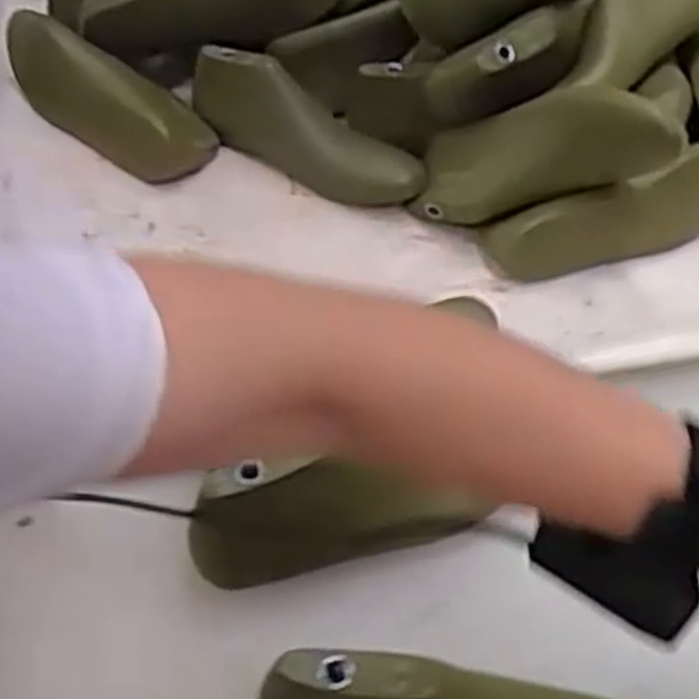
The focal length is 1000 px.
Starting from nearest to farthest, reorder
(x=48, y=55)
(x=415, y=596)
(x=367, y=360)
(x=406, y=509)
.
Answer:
(x=367, y=360)
(x=406, y=509)
(x=415, y=596)
(x=48, y=55)

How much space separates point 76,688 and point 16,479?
14.66 inches

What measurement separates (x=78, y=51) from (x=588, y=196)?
1.461 feet

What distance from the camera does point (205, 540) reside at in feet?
1.859

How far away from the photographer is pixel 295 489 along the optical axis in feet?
1.783

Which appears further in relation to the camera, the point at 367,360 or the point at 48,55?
the point at 48,55

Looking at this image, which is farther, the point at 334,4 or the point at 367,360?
the point at 334,4

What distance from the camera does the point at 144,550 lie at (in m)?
0.609

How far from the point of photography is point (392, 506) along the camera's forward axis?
53.7cm

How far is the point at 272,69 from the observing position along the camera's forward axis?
0.825 meters

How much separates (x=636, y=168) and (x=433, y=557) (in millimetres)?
339

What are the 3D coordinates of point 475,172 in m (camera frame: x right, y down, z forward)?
(0.101, -0.142, 0.799)

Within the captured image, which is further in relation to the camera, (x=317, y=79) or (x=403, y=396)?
(x=317, y=79)

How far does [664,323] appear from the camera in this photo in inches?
29.93

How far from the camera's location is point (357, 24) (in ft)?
2.842

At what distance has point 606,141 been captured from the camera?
738 millimetres

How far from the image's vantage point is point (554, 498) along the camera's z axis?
37.0 centimetres

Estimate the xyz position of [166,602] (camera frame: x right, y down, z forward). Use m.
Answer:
(-0.113, 0.156, 0.614)

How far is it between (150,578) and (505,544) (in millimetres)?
217

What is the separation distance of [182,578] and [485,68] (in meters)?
0.451

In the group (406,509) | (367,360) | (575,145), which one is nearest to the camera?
(367,360)

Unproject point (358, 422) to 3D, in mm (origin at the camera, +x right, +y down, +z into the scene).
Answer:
(3, 26, 357)

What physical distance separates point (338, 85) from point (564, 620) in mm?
508
